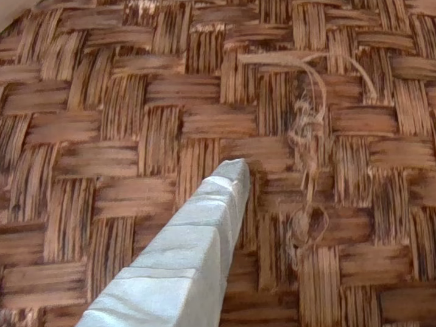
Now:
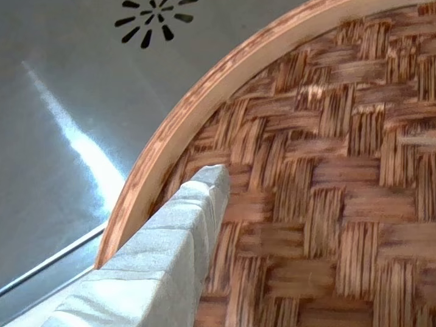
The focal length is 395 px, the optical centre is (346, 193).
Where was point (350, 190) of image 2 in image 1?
[189, 107]
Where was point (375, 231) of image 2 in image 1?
[216, 146]
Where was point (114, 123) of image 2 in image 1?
out of view
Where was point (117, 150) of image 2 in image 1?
out of view
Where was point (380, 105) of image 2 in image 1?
[220, 25]
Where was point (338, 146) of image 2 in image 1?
[174, 63]
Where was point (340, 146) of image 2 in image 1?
[177, 63]
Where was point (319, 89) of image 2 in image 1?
[151, 4]
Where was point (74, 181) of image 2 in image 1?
out of view
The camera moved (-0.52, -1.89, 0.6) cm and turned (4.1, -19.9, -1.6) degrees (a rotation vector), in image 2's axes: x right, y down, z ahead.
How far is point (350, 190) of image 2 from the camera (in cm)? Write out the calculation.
Same point in image 1: (189, 107)
Lens distortion: small
Corrected for the turn = (189, 107) rotated by (-4.1, 19.9, 1.6) degrees = (337, 139)
Disparity in y = 139 - 190 = -51 px
Pixels from centre = 139 - 193 = -54 px
Depth = (focal length * move down - pixels from centre * move ahead) / disparity = (395 * (-1.89) - (-54) * 0.6) / (-51) = (-746.55 - (-32.4)) / (-51) = -714.15 / (-51) = 14.0 cm
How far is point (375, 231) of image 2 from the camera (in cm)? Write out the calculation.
Same point in image 1: (216, 146)
Lens distortion: small
Corrected for the turn = (216, 146) rotated by (-4.1, 19.9, 1.6) degrees = (359, 175)
Disparity in y = 175 - 231 = -56 px
Pixels from centre = 175 - 193 = -18 px
Depth = (focal length * move down - pixels from centre * move ahead) / disparity = (395 * (-1.89) - (-18) * 0.6) / (-56) = (-746.55 - (-10.8)) / (-56) = -735.75 / (-56) = 13.1 cm
